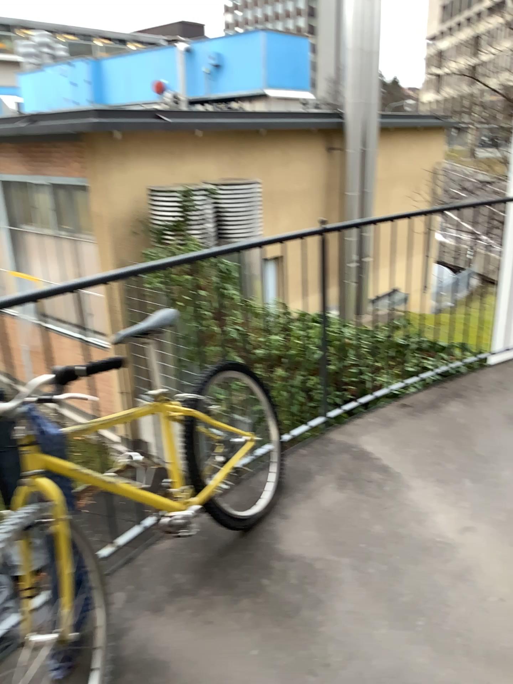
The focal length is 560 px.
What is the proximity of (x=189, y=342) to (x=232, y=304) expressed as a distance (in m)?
0.30

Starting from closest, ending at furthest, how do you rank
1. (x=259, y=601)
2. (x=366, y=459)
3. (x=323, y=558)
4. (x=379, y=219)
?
(x=259, y=601) < (x=323, y=558) < (x=366, y=459) < (x=379, y=219)

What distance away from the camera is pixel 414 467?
2.51 meters

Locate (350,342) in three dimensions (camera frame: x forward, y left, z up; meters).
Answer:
(2.94, -0.49, -0.04)

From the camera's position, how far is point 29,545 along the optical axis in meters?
1.40

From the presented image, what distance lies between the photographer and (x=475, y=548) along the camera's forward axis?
6.62 ft

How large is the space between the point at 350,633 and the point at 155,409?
0.91 metres

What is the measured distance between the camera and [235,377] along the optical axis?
91.3 inches

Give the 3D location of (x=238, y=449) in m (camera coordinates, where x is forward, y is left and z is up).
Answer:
(2.17, 0.07, -0.44)

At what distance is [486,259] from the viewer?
335cm

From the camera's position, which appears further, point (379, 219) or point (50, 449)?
point (379, 219)

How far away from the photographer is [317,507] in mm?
2258

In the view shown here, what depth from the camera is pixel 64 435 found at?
1536 mm

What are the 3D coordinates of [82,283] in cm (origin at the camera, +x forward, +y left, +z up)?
(181, 55, 16)

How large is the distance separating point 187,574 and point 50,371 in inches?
38.3

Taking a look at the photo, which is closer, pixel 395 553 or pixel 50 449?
pixel 50 449

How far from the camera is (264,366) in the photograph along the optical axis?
2.56 m

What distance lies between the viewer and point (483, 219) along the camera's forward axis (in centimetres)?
334

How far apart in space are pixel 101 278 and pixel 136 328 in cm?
20

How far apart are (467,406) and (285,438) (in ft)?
3.57

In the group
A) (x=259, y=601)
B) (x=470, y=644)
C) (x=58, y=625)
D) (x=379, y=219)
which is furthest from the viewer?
(x=379, y=219)

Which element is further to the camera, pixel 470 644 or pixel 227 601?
pixel 227 601

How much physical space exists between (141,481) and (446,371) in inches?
78.1
